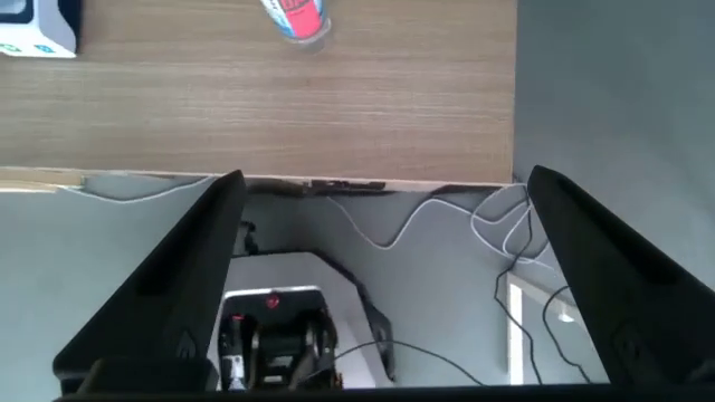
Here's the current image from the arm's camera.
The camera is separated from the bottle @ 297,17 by 350 millimeters.
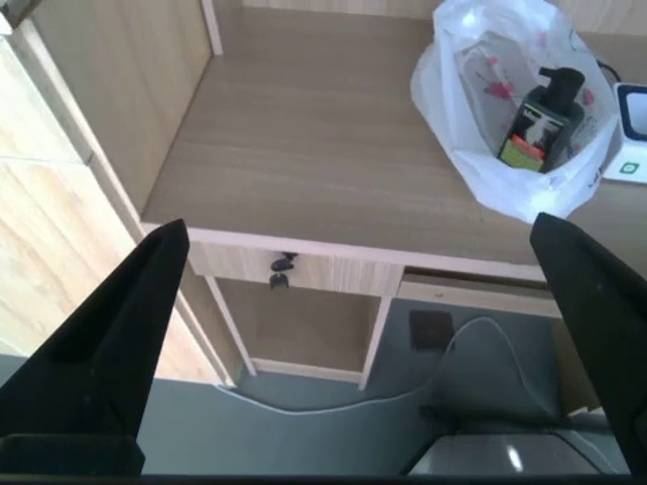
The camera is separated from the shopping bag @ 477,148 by 474 millimeters.
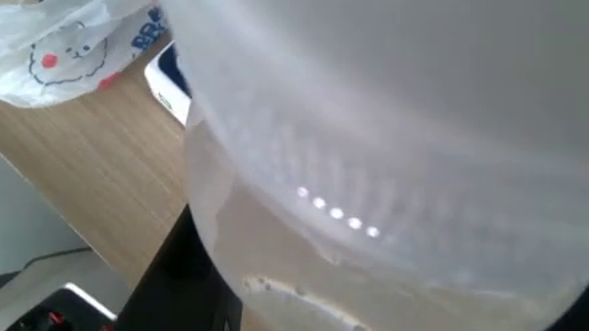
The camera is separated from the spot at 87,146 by 416 millimeters.
